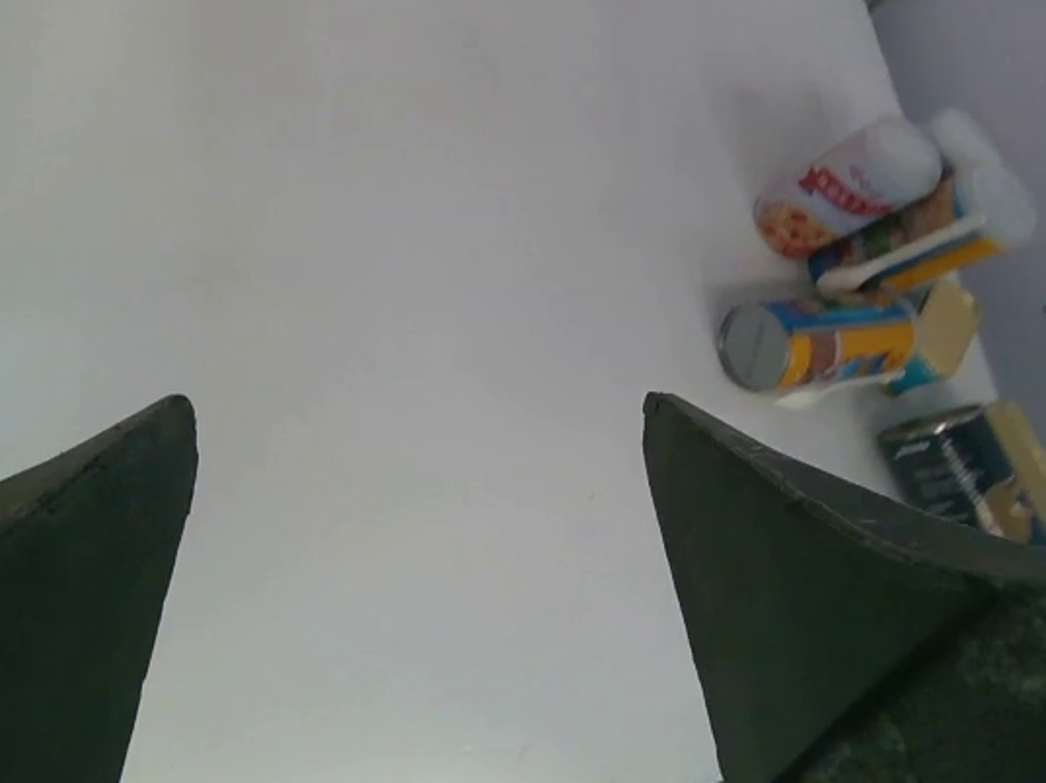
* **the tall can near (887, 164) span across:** 6 cm.
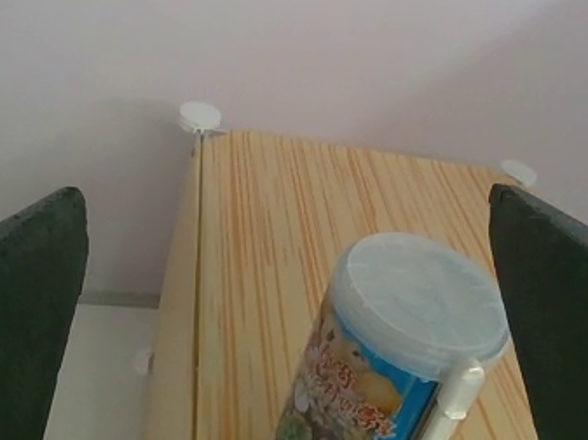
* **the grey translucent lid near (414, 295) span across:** 6 cm.
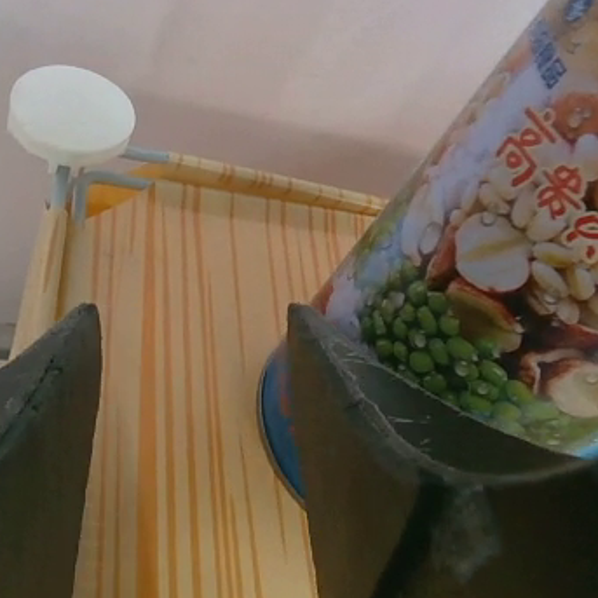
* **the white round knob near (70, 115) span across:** 4 cm.
